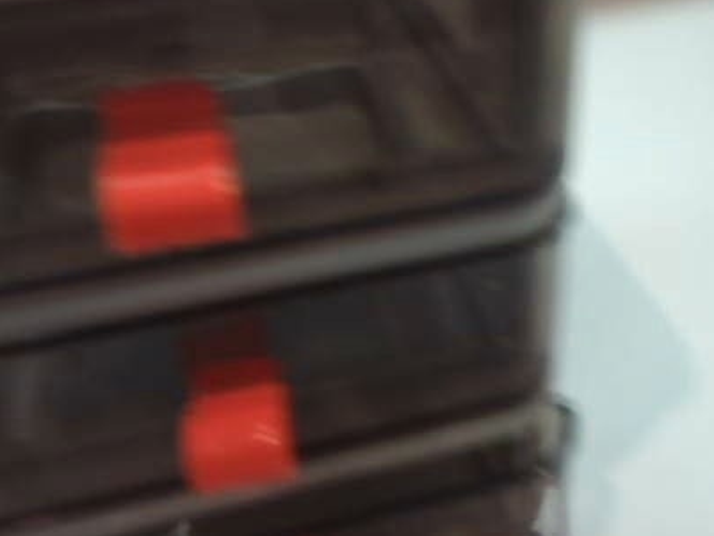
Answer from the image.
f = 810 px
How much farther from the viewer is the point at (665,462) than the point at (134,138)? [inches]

Approximately 4.3 in.

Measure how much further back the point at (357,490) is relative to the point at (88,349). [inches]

Approximately 1.2 in.

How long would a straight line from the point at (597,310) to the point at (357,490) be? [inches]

Approximately 5.2 in.

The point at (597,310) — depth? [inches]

Approximately 10.5 in.

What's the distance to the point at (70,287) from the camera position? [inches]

Approximately 5.1 in.

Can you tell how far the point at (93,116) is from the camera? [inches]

Approximately 4.5 in.

